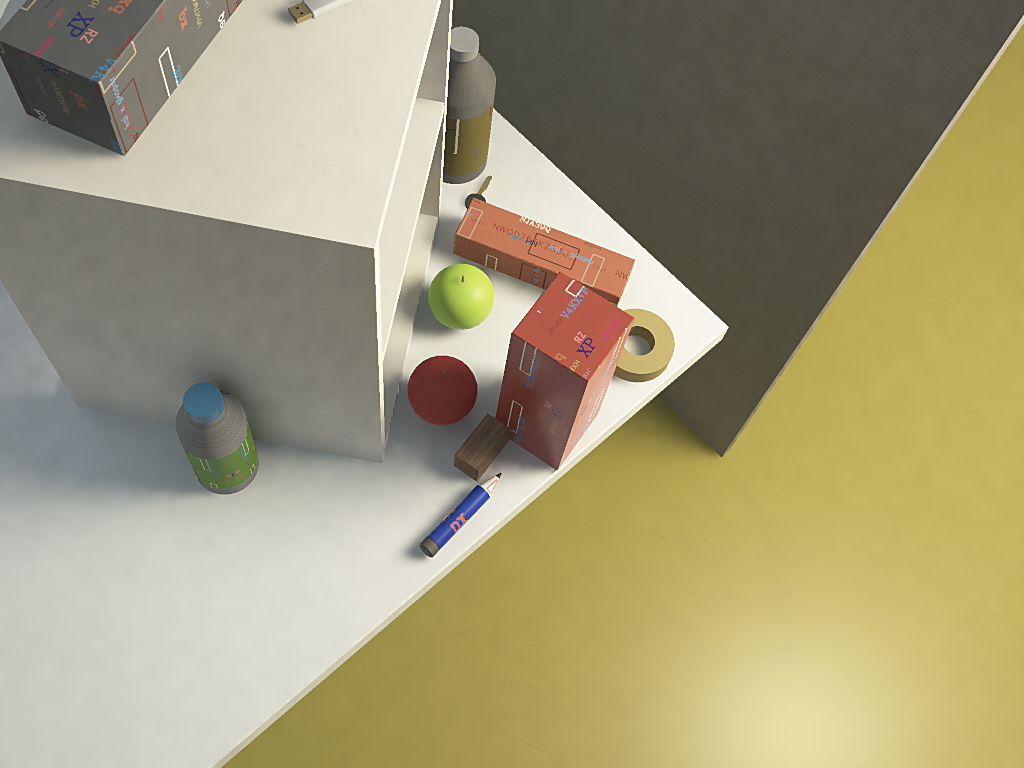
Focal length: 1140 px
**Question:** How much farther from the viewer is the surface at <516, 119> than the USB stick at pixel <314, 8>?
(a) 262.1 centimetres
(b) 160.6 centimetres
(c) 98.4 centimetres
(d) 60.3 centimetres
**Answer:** c

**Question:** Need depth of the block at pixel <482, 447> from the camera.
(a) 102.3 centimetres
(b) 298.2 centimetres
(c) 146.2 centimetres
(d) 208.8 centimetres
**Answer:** a

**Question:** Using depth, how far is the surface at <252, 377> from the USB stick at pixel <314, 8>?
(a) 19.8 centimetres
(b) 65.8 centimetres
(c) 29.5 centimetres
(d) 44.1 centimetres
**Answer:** c

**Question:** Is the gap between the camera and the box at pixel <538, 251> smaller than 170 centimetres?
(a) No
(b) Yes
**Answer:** b

